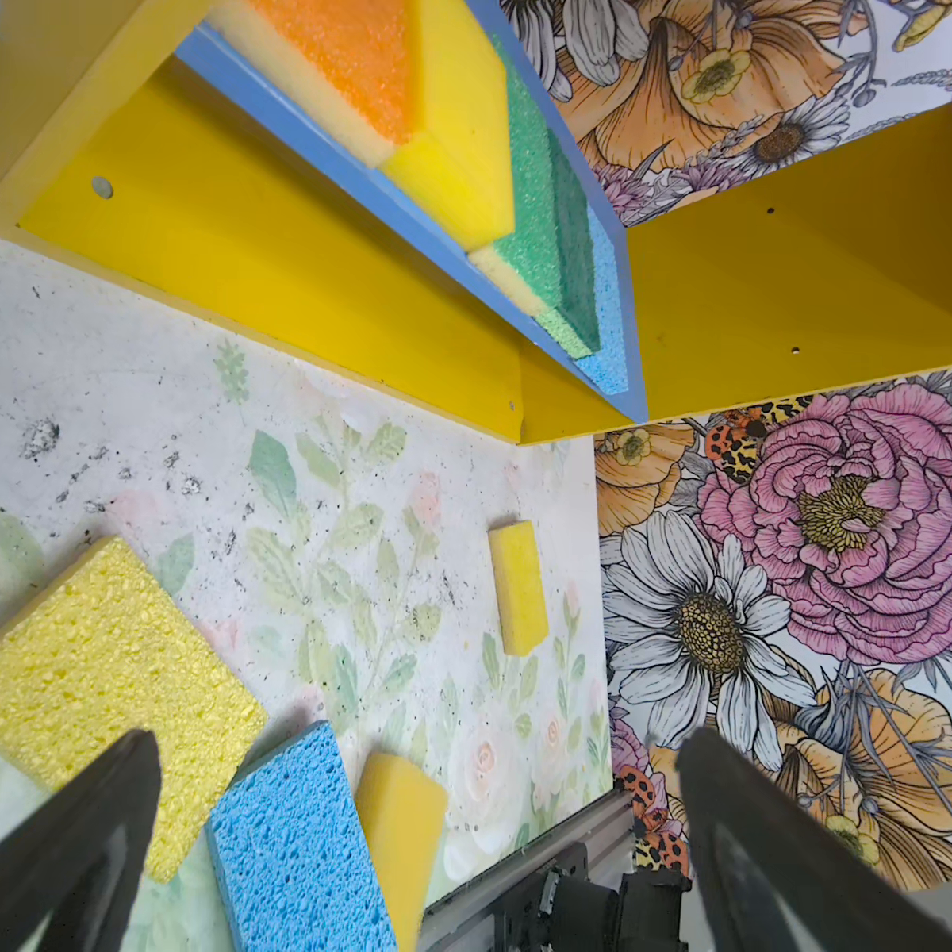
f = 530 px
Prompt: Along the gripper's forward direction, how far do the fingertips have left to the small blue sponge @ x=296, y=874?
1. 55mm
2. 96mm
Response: 2

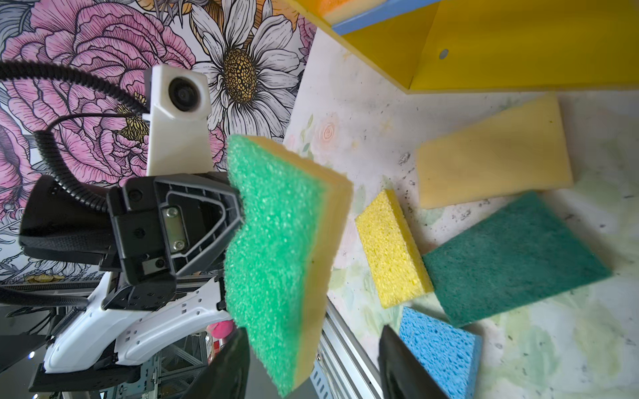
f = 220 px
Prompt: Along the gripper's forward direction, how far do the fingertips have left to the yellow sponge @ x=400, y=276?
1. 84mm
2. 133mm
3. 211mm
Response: 2

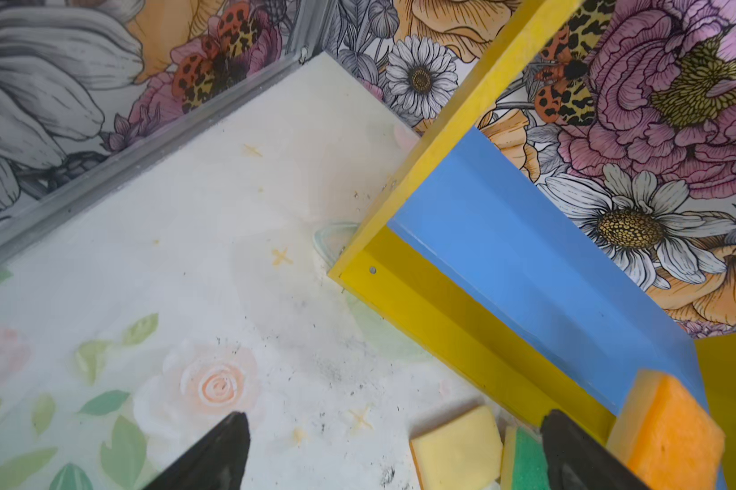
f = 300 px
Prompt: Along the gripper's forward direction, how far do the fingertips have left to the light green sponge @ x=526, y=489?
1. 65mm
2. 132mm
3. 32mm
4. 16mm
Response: 2

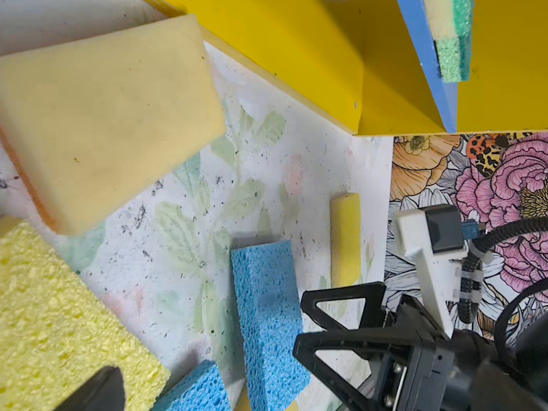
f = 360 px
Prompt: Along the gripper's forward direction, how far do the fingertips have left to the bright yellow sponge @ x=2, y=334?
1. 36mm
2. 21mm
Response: 1

